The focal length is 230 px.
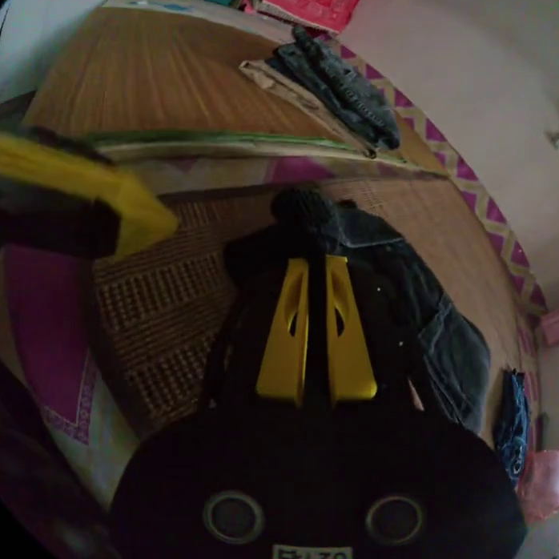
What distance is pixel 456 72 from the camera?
0.881 meters

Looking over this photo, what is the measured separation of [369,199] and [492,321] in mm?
636

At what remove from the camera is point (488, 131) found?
3.081 feet

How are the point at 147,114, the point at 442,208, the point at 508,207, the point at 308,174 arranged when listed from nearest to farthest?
1. the point at 147,114
2. the point at 308,174
3. the point at 442,208
4. the point at 508,207

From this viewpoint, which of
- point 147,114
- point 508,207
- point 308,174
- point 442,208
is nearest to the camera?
point 147,114

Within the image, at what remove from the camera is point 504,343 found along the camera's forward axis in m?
0.541

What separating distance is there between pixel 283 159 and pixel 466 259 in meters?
0.732

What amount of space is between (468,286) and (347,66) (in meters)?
0.736

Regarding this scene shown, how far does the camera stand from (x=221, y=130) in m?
0.294

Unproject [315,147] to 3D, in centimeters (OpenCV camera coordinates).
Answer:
(6.5, -25.9, 39.9)

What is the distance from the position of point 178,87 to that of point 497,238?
2047 mm

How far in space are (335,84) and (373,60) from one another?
5.879 feet

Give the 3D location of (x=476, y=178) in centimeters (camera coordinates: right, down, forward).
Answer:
(144.4, -73.6, 116.3)

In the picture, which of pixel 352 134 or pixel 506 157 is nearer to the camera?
pixel 352 134

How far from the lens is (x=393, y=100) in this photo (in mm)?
1341

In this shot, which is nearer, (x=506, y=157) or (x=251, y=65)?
(x=251, y=65)

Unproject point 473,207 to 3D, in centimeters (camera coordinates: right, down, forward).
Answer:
(146.3, -52.8, 125.5)

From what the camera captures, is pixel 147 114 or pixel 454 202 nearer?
pixel 147 114

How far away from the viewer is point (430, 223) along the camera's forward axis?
0.560m

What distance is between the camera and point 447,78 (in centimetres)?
96.2

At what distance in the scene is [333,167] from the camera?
0.407 metres

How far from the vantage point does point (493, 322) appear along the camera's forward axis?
1.805 feet

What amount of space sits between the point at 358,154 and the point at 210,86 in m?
0.368
